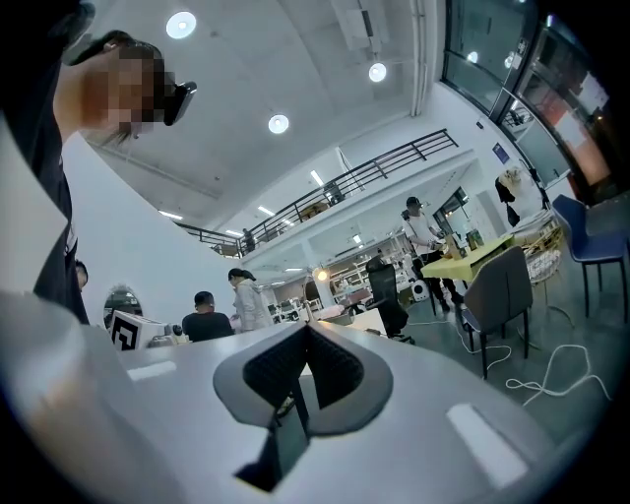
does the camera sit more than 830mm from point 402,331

yes

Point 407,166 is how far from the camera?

Looks like 321.8cm.

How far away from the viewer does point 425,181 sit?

The depth is 290.3cm.

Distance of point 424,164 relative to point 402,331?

My estimate is 369.2cm.

